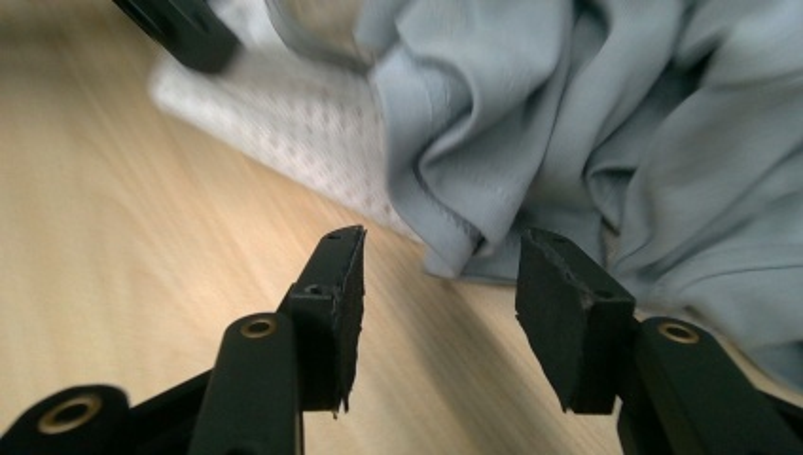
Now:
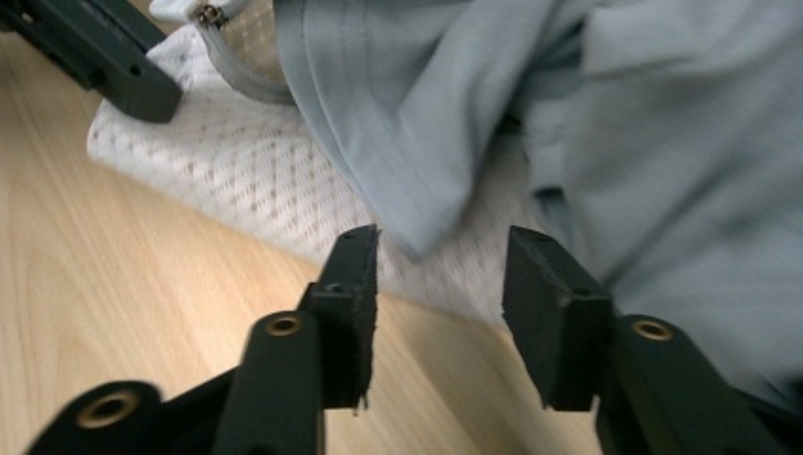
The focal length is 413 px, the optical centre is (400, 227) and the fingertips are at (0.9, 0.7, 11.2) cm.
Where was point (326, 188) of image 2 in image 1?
[374, 148]
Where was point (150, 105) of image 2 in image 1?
[210, 57]
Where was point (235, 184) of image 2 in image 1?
[288, 139]
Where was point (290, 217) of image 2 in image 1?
[339, 172]
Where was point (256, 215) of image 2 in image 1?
[308, 168]
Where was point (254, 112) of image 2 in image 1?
[303, 69]
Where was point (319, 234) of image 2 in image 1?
[368, 190]
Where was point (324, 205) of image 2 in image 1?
[373, 164]
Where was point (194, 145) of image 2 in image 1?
[250, 99]
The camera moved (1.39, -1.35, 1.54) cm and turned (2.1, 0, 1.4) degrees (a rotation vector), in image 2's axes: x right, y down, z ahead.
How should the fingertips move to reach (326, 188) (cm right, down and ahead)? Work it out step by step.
Match in image 1: (374, 148)
Lens distortion: small
With the camera's turn undone = (374, 148) rotated by (-2.1, 0, -1.4) degrees = (372, 164)
Disparity in x = 372 - 326 = 46 px
Pixels from centre = 372 - 400 = -28 px
Depth = (focal length × move right - pixels from centre × move ahead) / disparity = (413 × 1.39 - (-28) × 1.54) / 46 = (574.07 - (-43.12)) / 46 = 617.19 / 46 = 13.4 cm
Right of the camera = (x - centre x) × depth / focal length = (326 - 400) × 13.4 / 413 = -2.4 cm
Down from the camera = (y - centre y) × depth / focal length = (188 - 227) × 13.4 / 413 = -1.3 cm
From the fingertips = (right, down, depth) - fingertips = (-2.4, -1.3, 13.4) - (0.9, 0.7, 11.2) = (-3.3, -2.0, 2.2) cm
If I closed now, would that point be between the fingertips? no
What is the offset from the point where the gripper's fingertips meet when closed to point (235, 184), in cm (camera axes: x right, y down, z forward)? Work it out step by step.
Match in image 1: (288, 139)
Lens distortion: small
With the camera's turn undone = (288, 139) rotated by (-2.1, 0, -1.4) degrees = (287, 157)
Disparity in x = 287 - 235 = 52 px
Pixels from centre = 287 - 400 = -113 px
Depth = (focal length × move right - pixels from centre × move ahead) / disparity = (413 × 1.39 - (-113) × 1.54) / 52 = (574.07 - (-174.02)) / 52 = 748.09 / 52 = 14.4 cm
Right of the camera = (x - centre x) × depth / focal length = (235 - 400) × 14.4 / 413 = -5.8 cm
Down from the camera = (y - centre y) × depth / focal length = (184 - 227) × 14.4 / 413 = -1.5 cm
From the fingertips = (right, down, depth) - fingertips = (-5.8, -1.5, 14.4) - (0.9, 0.7, 11.2) = (-6.7, -2.2, 3.2) cm
If I closed now, would that point be between the fingertips? no
